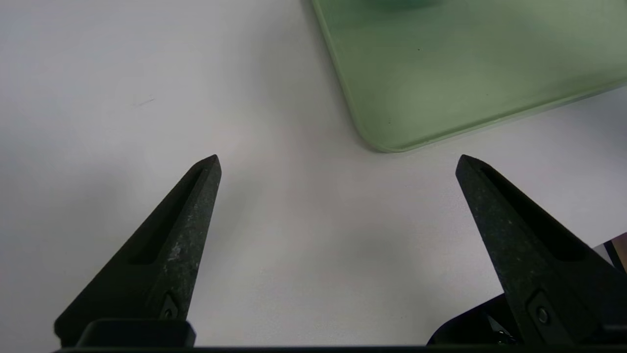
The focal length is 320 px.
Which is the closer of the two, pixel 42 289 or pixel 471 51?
pixel 42 289

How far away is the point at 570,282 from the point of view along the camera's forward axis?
0.222 ft

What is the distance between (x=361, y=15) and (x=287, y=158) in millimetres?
148

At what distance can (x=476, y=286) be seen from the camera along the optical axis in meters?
0.27

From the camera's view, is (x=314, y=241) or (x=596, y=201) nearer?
(x=314, y=241)

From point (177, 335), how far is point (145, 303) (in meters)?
0.01

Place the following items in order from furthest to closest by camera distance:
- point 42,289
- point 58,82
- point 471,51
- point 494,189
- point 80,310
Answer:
point 471,51 → point 58,82 → point 42,289 → point 494,189 → point 80,310

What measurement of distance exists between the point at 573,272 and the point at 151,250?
3.88 inches

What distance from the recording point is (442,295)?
26.1 cm

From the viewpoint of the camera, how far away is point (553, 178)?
0.988 ft

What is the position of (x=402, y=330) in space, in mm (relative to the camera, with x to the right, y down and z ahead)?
(73, 124, 250)

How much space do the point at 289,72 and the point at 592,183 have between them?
0.32 meters

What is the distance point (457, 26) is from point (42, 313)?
0.40 meters

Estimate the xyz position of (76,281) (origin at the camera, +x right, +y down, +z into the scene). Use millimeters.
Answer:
(-157, 72, 210)

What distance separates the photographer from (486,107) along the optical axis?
294 millimetres

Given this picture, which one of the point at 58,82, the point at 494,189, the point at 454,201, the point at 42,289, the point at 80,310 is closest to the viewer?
the point at 80,310

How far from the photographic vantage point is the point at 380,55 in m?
0.28

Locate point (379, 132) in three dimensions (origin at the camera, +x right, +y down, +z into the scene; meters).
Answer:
(0.058, -0.035, 0.268)

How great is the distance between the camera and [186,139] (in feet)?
0.78

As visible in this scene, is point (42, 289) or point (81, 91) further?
point (81, 91)

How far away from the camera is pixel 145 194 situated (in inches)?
8.90

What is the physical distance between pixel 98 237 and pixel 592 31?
505 millimetres

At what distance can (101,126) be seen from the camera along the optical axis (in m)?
0.23
